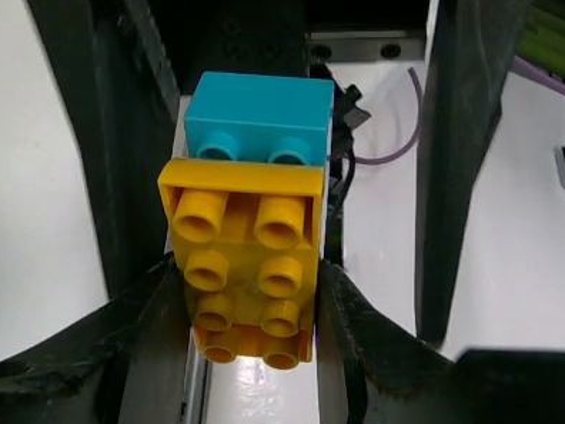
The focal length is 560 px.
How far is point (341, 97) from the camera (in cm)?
45.3
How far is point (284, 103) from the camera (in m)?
0.12
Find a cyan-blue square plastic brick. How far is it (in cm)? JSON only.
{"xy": [241, 117], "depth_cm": 12.1}
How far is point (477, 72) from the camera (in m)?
0.11
